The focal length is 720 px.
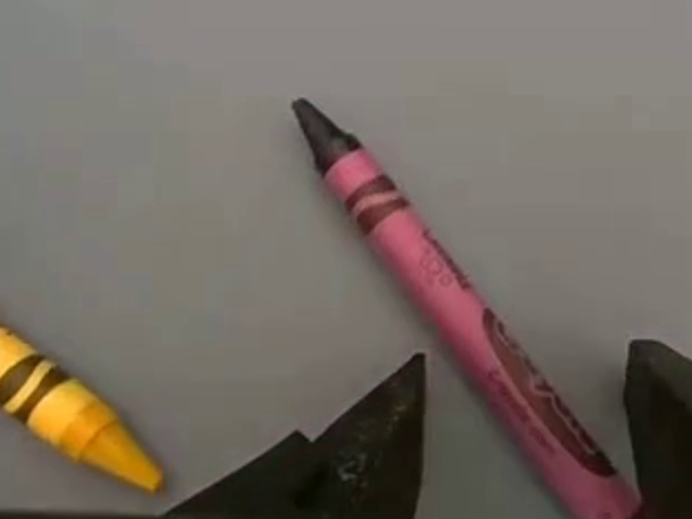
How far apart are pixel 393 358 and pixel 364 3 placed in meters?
0.062

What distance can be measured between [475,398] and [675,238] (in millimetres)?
42

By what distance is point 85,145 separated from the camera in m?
0.122

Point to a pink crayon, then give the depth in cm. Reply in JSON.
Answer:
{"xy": [471, 336], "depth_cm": 10.5}

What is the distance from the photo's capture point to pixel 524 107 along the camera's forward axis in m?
0.119

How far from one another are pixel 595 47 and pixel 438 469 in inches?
3.01

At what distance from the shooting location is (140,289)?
0.378 feet

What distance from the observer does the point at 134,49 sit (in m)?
0.126

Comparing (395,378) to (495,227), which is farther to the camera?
(495,227)

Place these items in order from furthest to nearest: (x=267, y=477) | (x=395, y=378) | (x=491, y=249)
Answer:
(x=491, y=249) > (x=395, y=378) > (x=267, y=477)

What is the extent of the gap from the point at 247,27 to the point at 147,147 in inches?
1.05

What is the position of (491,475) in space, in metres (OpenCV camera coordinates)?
(0.022, 0.032, 0.105)

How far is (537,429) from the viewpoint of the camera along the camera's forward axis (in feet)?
0.330

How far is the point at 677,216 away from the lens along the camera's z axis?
11.3 centimetres

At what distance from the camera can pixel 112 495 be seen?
108 millimetres

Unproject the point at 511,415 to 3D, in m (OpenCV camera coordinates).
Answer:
(0.024, 0.023, 0.102)

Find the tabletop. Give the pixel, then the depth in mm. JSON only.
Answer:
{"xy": [659, 27], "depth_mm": 122}

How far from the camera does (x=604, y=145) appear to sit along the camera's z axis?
0.117 metres
